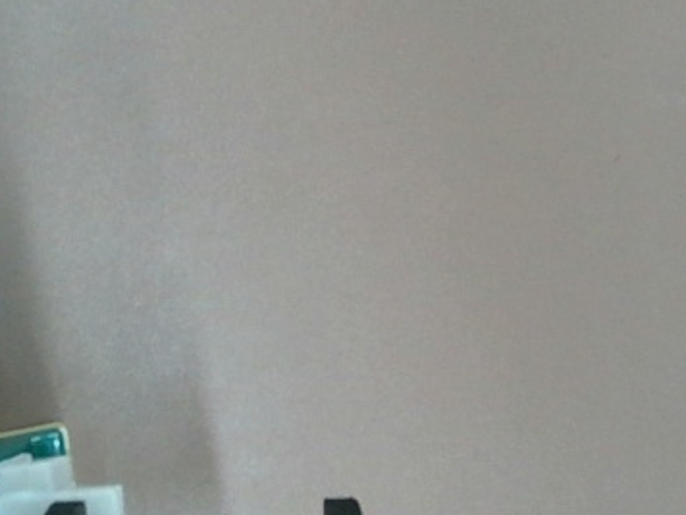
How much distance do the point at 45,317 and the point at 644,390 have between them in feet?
0.726

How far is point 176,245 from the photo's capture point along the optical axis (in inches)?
8.98

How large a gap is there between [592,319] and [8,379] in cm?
20.8

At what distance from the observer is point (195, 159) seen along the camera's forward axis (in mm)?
234

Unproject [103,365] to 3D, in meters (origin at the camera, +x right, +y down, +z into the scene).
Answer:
(-0.071, 0.032, 0.214)

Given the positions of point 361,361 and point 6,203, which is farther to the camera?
point 361,361

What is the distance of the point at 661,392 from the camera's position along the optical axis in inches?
11.78

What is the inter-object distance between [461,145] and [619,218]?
0.073m

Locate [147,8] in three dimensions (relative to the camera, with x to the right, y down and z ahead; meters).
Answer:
(-0.062, -0.079, 0.234)

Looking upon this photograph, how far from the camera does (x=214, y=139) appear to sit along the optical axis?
0.779 feet

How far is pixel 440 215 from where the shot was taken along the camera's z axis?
0.881 feet

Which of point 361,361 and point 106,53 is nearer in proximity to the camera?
point 106,53

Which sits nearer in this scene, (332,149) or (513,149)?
(332,149)

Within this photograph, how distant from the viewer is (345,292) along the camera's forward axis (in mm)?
250

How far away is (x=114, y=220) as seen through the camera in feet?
0.725

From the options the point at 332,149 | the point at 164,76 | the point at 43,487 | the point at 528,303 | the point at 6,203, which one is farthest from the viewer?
the point at 528,303

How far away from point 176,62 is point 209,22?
18 mm

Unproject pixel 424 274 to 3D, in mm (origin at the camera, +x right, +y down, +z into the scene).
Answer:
(28, 6, 263)

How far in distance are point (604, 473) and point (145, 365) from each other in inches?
6.87

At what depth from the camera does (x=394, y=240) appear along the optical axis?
0.260 metres

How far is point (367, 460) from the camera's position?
0.806 feet

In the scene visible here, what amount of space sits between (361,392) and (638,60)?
179mm

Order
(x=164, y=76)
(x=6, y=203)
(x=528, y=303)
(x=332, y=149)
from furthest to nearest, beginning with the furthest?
(x=528, y=303) → (x=332, y=149) → (x=164, y=76) → (x=6, y=203)
